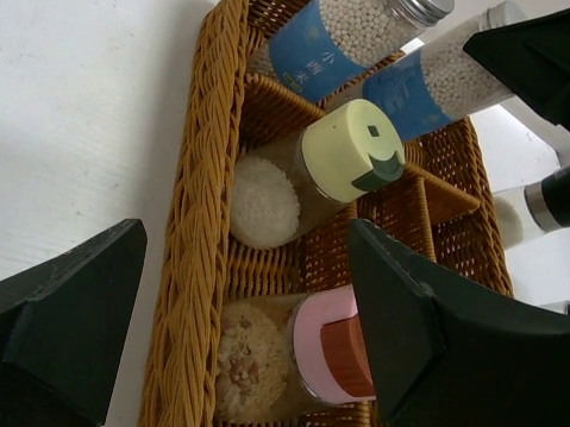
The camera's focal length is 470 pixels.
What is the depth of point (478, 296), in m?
0.08
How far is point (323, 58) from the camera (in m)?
0.30
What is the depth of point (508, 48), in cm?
26.3
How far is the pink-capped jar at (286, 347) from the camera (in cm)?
20.8
